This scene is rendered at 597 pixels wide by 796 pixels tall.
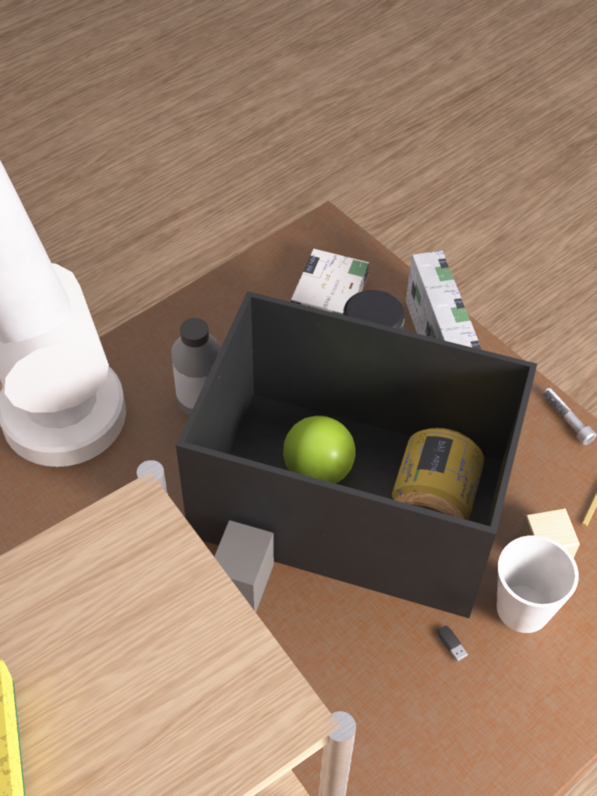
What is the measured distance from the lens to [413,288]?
1314 millimetres

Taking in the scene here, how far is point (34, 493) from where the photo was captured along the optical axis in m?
1.195

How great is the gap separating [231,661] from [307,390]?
596 mm

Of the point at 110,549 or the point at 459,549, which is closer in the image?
the point at 110,549

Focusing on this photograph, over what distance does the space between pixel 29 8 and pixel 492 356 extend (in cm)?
247.2

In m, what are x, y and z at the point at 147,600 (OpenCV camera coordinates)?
(-0.093, 0.124, 0.688)

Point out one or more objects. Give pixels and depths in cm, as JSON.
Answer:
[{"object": "bolt", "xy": [570, 417], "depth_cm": 124.6}, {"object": "box", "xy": [329, 281], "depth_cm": 134.6}]

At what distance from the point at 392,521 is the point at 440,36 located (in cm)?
236.5

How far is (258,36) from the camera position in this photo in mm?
3069

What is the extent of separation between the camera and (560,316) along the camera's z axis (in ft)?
8.151

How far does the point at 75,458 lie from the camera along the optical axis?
47.40 inches

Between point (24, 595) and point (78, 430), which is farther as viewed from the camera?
point (78, 430)

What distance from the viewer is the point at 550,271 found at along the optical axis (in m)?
2.565

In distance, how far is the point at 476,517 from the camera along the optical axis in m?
1.182

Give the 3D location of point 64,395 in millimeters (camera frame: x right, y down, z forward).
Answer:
(-237, -3, 1135)

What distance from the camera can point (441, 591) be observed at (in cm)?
109.0

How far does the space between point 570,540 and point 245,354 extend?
1.259 feet

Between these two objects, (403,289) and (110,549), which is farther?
(403,289)
